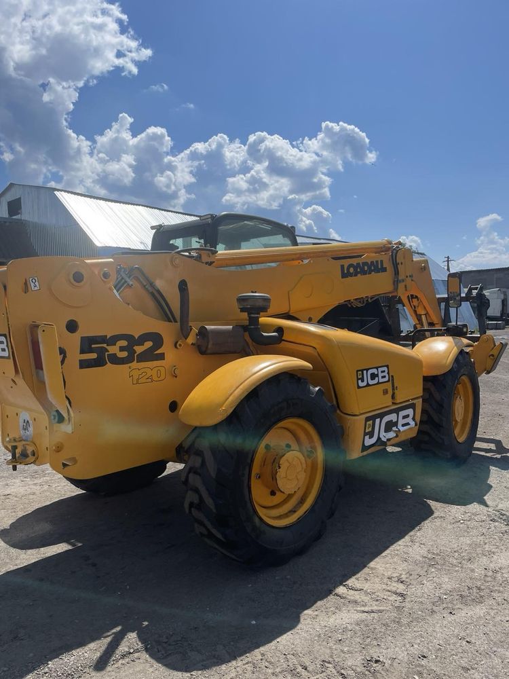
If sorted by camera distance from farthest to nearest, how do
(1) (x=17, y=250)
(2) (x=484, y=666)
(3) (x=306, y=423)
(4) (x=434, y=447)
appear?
(1) (x=17, y=250) > (4) (x=434, y=447) > (3) (x=306, y=423) > (2) (x=484, y=666)

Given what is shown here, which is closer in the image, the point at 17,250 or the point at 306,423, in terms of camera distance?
the point at 306,423

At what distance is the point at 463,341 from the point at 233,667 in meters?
4.20

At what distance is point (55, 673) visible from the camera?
2.33 meters

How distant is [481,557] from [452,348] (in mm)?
2355

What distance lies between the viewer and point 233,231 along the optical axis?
506cm

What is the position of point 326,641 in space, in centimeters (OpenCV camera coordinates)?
(34, 143, 252)

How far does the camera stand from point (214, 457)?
3012mm

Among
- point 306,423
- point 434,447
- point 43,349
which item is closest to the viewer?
point 43,349

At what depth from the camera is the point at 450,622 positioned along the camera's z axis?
264 cm

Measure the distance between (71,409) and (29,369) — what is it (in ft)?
1.07

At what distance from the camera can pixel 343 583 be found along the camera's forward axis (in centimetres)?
305

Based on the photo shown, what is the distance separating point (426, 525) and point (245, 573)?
1.44 metres

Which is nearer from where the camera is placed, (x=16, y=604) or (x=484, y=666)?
(x=484, y=666)

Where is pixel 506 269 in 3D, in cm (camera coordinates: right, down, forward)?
(2260, -630, 4766)

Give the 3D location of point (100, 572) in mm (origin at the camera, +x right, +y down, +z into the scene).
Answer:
(-951, 1437, 3275)

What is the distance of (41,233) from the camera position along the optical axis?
22.6m

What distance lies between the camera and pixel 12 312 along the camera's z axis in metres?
2.85

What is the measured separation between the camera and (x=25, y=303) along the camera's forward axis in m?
2.88

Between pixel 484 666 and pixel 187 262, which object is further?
pixel 187 262

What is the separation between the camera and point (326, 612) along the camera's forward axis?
9.05 ft

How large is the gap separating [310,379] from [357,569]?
4.52 feet

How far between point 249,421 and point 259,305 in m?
0.84
